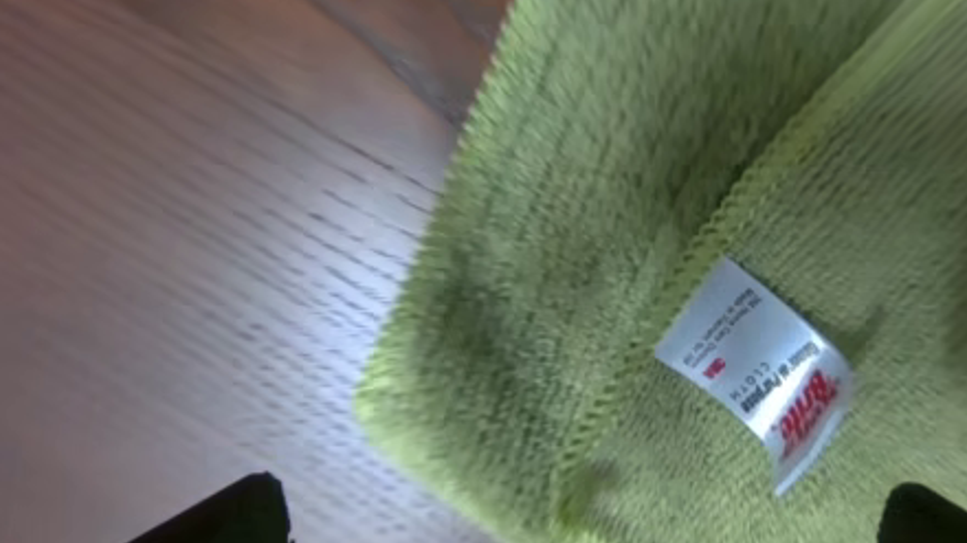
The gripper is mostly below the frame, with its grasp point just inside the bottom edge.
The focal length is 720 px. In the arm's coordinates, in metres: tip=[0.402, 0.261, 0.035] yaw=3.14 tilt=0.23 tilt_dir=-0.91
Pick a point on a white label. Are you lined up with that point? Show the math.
White label: pixel (743, 346)
Where the gripper would land: (608, 412)
Gap right in the picture: about 0.023 m
Gap up in the picture: about 0.016 m
Picture right, in the arm's axes = (cos(yaw), sin(yaw)) = (cos(3.14), sin(3.14)) = (-1.000, 0.002)
Picture up, in the arm's axes = (-sin(yaw), cos(yaw)) = (-0.002, -1.000)
Move = gap right * picture right + gap up * picture up = 0.023 * (-1.000, 0.002) + 0.016 * (-0.002, -1.000) = (-0.023, -0.016) m
New position = tip + move = (0.402, 0.261) + (-0.023, -0.016) = (0.379, 0.245) m
Distance to move = sqrt((-0.023)^2 + (-0.016)^2) = 0.028 m
Lined up (within 0.02 m)? 0.028 >= 0.02, so no
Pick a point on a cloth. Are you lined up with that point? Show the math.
Cloth: pixel (908, 91)
Where the gripper would land: (608, 412)
Gap right in the picture: about 0.046 m
Gap up in the picture: about 0.058 m
Picture right, in the arm's axes = (cos(yaw), sin(yaw)) = (cos(3.14), sin(3.14)) = (-1.000, 0.002)
Picture up, in the arm's axes = (-sin(yaw), cos(yaw)) = (-0.002, -1.000)
Move = gap right * picture right + gap up * picture up = 0.046 * (-1.000, 0.002) + 0.058 * (-0.002, -1.000) = (-0.046, -0.058) m
New position = tip + move = (0.402, 0.261) + (-0.046, -0.058) = (0.356, 0.203) m
Distance to move = sqrt((-0.046)^2 + (-0.058)^2) = 0.074 m
Lined up (within 0.02 m)? 0.074 >= 0.02, so no
